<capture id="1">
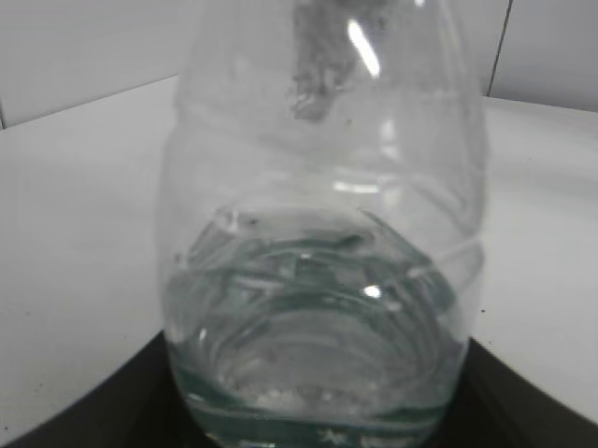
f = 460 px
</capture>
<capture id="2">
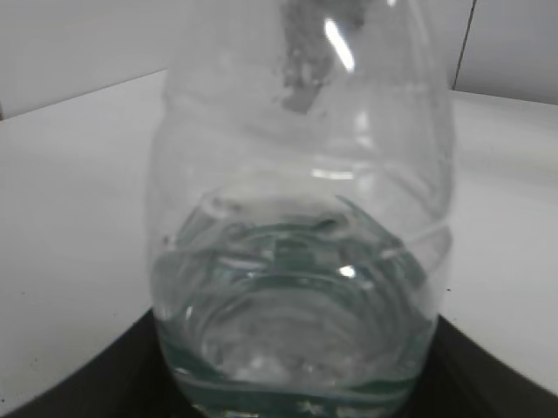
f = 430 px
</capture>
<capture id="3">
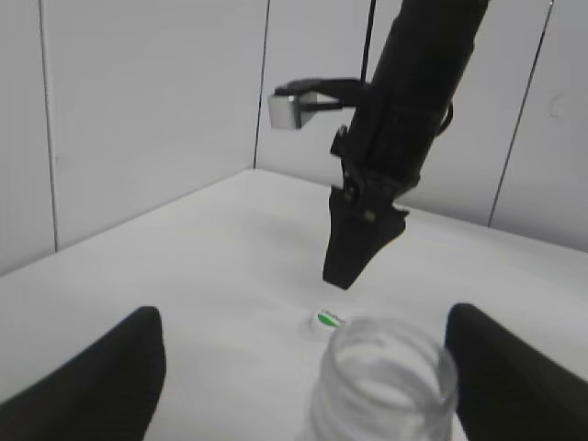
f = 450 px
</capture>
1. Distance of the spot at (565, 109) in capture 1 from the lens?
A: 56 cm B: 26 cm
A
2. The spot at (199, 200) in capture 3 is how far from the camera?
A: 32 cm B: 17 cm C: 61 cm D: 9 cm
C
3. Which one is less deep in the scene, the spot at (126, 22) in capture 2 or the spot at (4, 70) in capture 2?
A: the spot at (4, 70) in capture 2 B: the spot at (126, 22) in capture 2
A
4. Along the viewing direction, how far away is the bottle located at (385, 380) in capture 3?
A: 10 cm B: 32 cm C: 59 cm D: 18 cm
B
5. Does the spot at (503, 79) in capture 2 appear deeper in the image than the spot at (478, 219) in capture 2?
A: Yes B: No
A
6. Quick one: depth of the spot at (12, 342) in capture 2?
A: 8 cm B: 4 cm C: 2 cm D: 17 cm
D
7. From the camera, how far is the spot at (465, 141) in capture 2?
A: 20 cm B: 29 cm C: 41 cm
C
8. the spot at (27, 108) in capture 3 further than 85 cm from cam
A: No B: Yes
A
